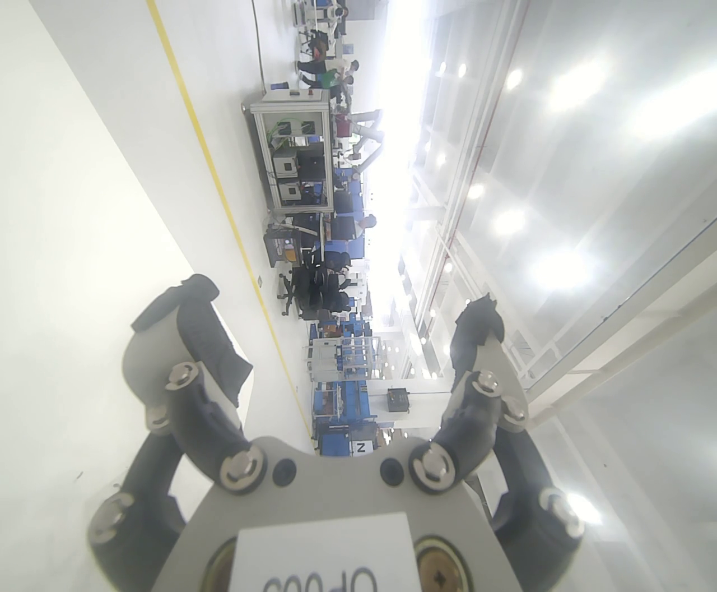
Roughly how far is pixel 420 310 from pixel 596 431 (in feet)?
14.546

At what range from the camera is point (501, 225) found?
519.2 cm

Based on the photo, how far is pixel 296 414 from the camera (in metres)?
4.558

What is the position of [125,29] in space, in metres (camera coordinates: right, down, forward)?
(-1.100, -1.328, 1.254)

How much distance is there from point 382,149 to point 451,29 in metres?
4.270

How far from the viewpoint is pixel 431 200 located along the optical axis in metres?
6.691

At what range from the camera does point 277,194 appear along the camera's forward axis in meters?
3.275

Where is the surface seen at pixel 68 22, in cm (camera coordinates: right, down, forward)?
(-110.8, -108.7, 100.1)

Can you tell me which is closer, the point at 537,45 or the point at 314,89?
the point at 314,89

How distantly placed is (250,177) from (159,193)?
1529 millimetres

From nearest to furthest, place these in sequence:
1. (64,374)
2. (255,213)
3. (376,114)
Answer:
(64,374)
(255,213)
(376,114)

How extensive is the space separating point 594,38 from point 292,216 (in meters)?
4.747

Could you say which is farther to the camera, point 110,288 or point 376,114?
point 376,114

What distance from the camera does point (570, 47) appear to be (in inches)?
144.67

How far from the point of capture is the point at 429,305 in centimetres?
763.1

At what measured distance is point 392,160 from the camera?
6.226 metres

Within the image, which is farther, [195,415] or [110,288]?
[110,288]

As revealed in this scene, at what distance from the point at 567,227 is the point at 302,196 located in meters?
4.203

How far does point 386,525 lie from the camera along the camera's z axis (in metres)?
0.048

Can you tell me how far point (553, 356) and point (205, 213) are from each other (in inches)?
225.06

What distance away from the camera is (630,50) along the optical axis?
10.009 feet

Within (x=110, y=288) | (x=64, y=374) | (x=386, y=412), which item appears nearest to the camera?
(x=64, y=374)

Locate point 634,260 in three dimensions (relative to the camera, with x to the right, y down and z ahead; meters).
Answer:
(3.810, -0.444, 3.283)
